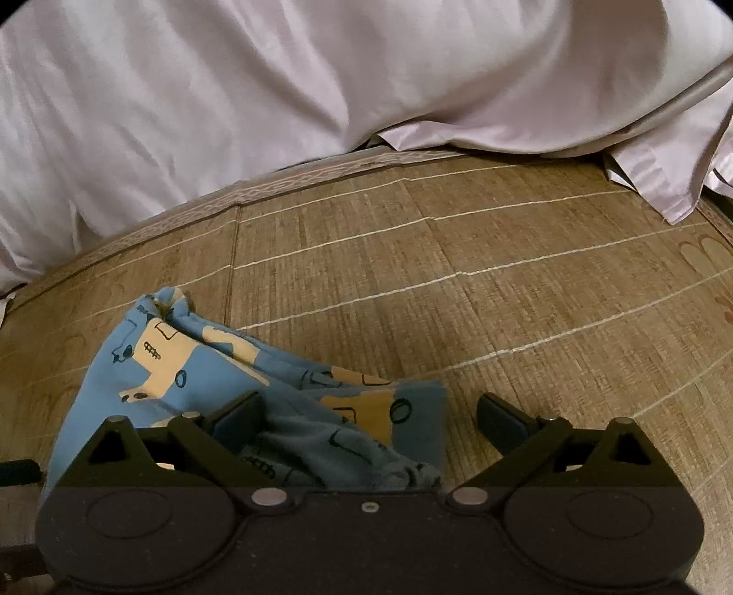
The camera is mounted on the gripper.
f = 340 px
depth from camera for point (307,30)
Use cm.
approx. 23.6 cm
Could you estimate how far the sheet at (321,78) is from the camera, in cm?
approx. 27.8 cm
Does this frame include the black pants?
no
